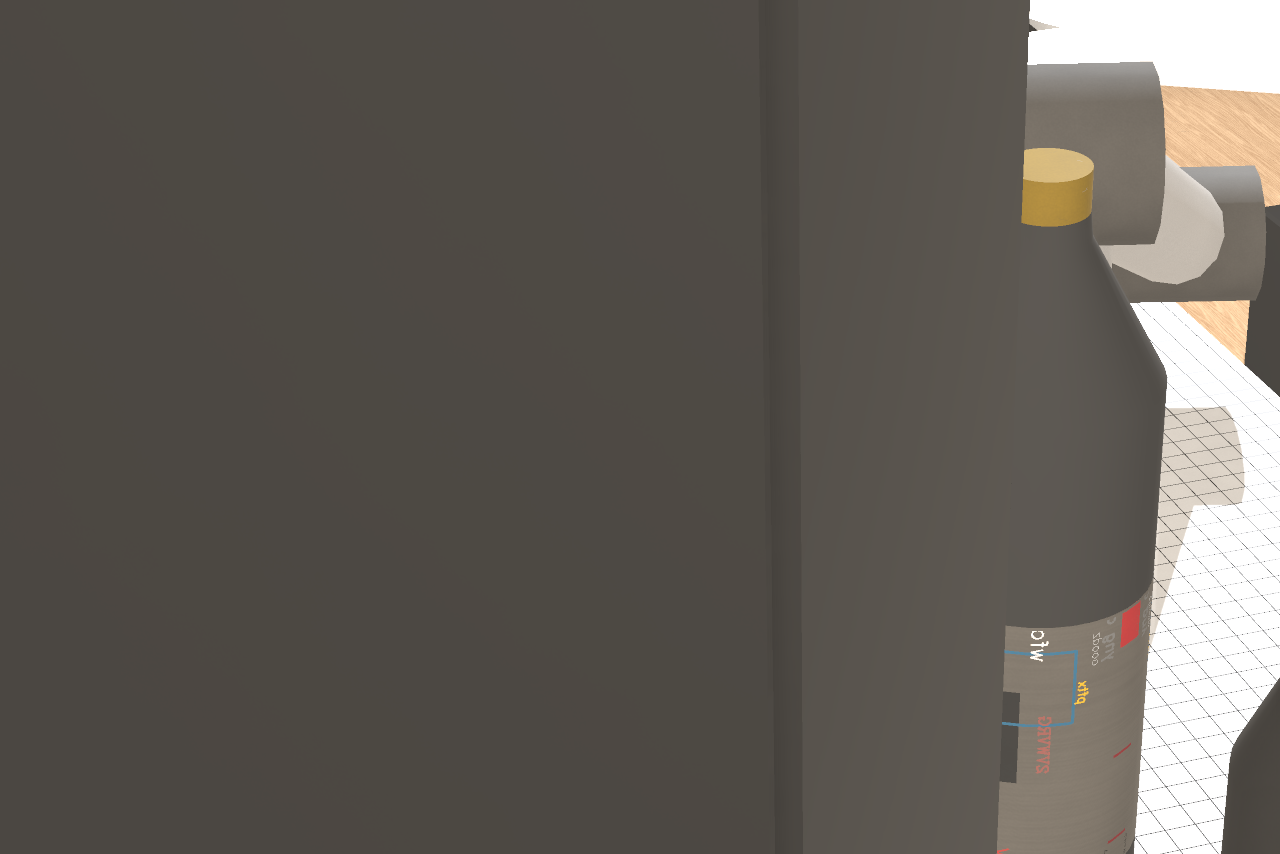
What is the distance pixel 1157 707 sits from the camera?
1122 mm

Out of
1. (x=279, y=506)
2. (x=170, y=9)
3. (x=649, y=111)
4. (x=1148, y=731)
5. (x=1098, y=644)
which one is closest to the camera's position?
(x=649, y=111)

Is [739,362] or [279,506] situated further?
[279,506]

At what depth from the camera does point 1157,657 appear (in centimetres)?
115.6

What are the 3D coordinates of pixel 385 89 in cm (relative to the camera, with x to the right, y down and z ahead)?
(-6.0, -8.0, 60.9)

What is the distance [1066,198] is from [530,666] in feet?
0.933

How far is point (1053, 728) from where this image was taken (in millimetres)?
919

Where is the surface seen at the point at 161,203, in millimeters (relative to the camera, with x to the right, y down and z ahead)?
(-122, -57, 656)

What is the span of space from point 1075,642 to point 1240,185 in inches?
19.12

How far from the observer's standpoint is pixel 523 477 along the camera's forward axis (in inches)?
25.35

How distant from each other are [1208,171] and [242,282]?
0.786m

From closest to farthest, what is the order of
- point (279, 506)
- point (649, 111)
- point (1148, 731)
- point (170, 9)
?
point (649, 111)
point (170, 9)
point (279, 506)
point (1148, 731)

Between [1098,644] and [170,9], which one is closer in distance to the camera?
[170,9]

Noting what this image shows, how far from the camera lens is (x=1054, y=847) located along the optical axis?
94.4 cm

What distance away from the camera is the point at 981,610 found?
2.550 ft

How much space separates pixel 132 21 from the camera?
24.95 inches

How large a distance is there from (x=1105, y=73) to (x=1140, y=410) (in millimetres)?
167

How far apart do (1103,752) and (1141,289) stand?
0.446 meters

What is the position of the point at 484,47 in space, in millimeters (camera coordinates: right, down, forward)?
(-36, -87, 591)

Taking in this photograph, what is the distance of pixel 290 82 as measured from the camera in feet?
2.036

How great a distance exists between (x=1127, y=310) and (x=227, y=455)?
0.340 metres

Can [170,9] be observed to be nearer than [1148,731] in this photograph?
Yes

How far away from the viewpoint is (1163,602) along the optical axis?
1.196 metres
